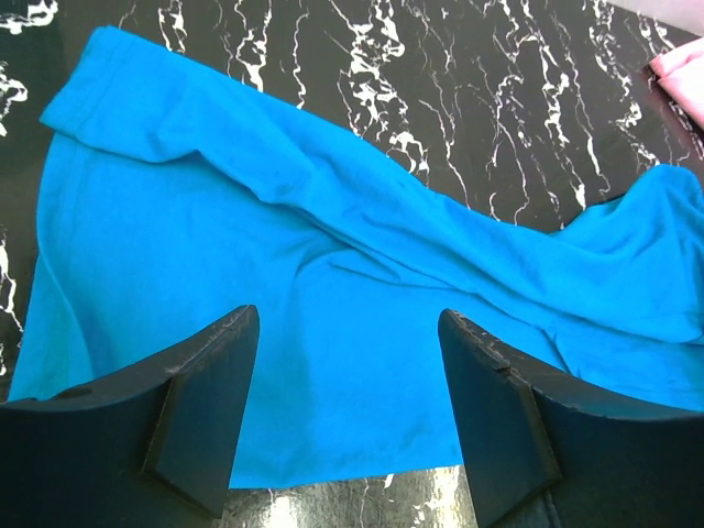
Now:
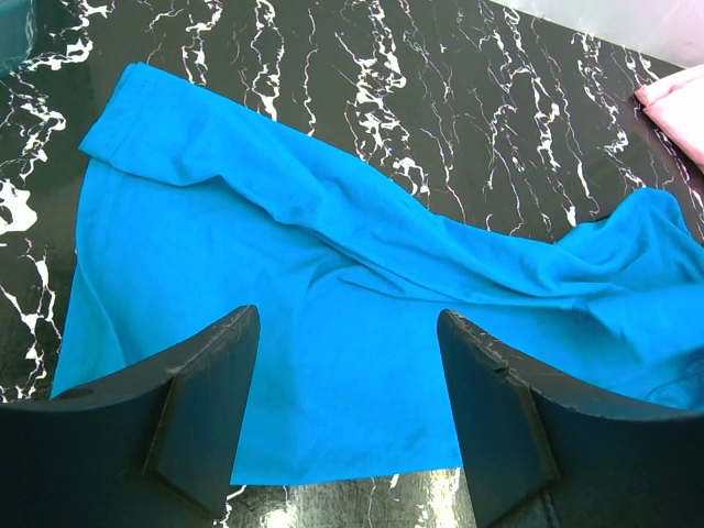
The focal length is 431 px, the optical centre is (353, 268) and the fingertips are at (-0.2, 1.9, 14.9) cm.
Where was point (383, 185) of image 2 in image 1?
[377, 163]
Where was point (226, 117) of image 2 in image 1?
[205, 86]
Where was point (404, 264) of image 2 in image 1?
[397, 248]
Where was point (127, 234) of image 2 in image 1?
[95, 216]
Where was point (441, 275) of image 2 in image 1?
[437, 261]
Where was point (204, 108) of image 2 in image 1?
[181, 77]
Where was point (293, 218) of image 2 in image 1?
[279, 197]
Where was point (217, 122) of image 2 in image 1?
[195, 92]
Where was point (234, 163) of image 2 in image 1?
[214, 137]
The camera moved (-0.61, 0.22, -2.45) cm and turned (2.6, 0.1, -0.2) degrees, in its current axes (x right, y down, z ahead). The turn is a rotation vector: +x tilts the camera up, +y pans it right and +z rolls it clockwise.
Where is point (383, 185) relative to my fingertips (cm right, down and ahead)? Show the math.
Same point in image 1: (377, 163)
Lens distortion: small
Corrected for the turn = (377, 163) rotated by (-2.6, -0.1, 0.2) degrees = (376, 184)
Disparity in x = 376 - 383 = -7 px, too small to triangulate
Depth by eye ≈ 35.1 cm
Right of the camera = (x - centre x) * depth / focal length = (383 - 353) * 35.1 / 431 = 2.4 cm
Down from the camera = (y - centre y) * depth / focal length = (185 - 268) * 35.1 / 431 = -6.8 cm
From the fingertips = (right, down, depth) - fingertips = (2.4, -6.8, 35.1) - (-0.2, 1.9, 14.9) = (2.6, -8.7, 20.2) cm
If I closed now, would that point be between the fingertips? no
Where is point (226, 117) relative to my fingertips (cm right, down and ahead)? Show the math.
Same point in image 1: (205, 86)
Lens distortion: small
Corrected for the turn = (205, 86) rotated by (-2.6, -0.1, 0.2) degrees = (207, 108)
Disparity in x = 207 - 226 = -19 px
Pixels from centre = 207 - 353 = -146 px
Depth = (focal length * move right - pixels from centre * move ahead) / disparity = (431 * (-0.61) - (-146) * (-2.45)) / (-19) = (-262.91 - 357.7) / (-19) = -620.61 / (-19) = 32.7 cm
Right of the camera ≈ -9.8 cm
Down from the camera ≈ -11.6 cm
From the fingertips = (right, down, depth) - fingertips = (-9.8, -11.6, 32.7) - (-0.2, 1.9, 14.9) = (-9.6, -13.5, 17.8) cm
If I closed now, would that point be between the fingertips? no
